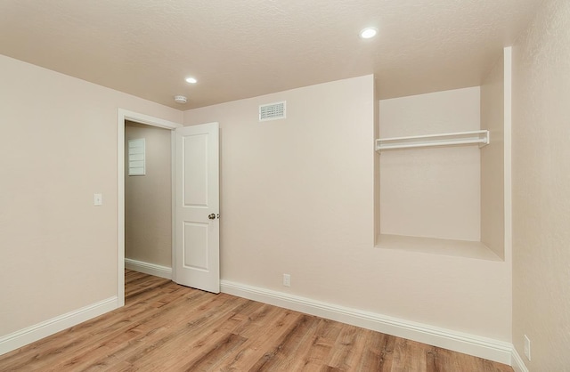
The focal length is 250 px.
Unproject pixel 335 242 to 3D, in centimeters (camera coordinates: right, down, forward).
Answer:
(53, 59, 265)

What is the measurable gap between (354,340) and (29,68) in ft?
12.3

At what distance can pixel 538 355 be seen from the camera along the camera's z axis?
1560mm

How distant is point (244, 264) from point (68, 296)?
69.8 inches

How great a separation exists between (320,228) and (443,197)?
4.92 ft

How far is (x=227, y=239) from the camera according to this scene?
3.33m

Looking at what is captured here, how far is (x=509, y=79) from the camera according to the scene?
2.00 metres

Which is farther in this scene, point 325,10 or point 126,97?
point 126,97

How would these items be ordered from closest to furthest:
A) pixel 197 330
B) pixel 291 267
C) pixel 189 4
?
pixel 189 4 → pixel 197 330 → pixel 291 267

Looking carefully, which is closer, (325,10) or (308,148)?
(325,10)

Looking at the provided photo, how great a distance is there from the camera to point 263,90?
2895mm

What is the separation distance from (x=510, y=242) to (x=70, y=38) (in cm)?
367

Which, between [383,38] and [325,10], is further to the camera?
[383,38]

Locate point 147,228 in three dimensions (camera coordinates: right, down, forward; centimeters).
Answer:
(-220, 68, 404)

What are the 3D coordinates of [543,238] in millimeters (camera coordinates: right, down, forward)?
(1539, 315, 1506)

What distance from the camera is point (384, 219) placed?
10.6ft

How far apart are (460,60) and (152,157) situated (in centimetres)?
404

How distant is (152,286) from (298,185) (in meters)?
2.52

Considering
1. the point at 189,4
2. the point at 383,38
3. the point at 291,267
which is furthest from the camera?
the point at 291,267

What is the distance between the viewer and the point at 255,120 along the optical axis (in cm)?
313

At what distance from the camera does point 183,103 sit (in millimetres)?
3350

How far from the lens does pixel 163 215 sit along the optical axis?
12.7 feet

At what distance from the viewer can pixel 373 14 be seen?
5.23 feet
